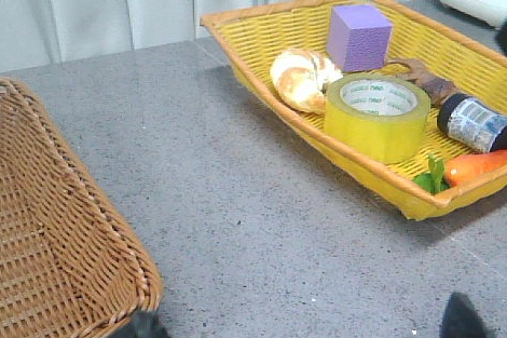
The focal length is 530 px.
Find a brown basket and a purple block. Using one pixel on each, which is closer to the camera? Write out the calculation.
Brown basket: at (64, 272), depth ~ 39.4 cm
Purple block: at (358, 38), depth ~ 66.4 cm
Compare the depths: 39.4 < 66.4
Answer: brown basket
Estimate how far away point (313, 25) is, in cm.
71.1
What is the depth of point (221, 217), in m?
0.479
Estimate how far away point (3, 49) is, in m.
0.630
